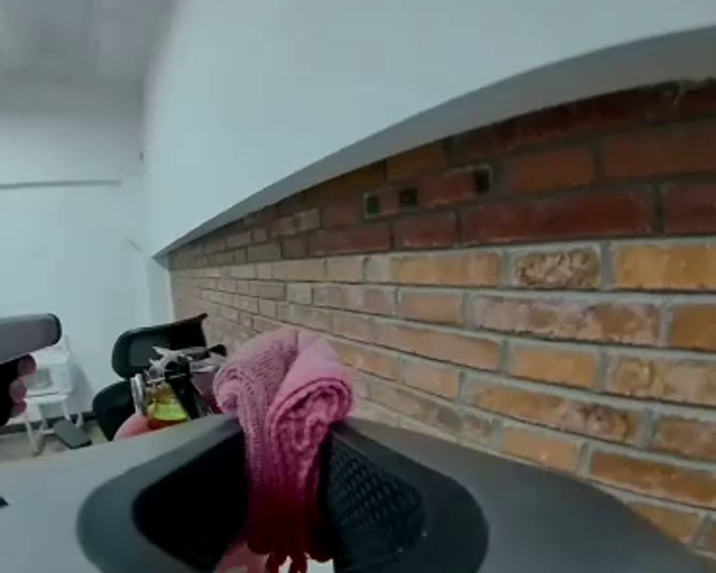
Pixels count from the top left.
Distance of pixel 192,302 from the lens? Reply in plain English.

It's about 158.6 centimetres away.

Where along the depth axis is the cloth at 285,422, counting from the camera? Reply in plain English.

Somewhere near 9.1 centimetres.

camera to pixel 173,72 distance pls
Reply in plain English.

That's 102.9 centimetres.

Estimate, in the real 3D scene, the distance from the cloth at 285,422 to pixel 111,235. Reply in plain English.

About 279.6 centimetres, straight-line.

What is the true 3D distance from pixel 209,146 to pixel 192,302? Reply in plain English.

About 117.8 centimetres apart.

what is distance of pixel 196,64 to the camera
Reply in plain English.

I'd say 74.7 centimetres.

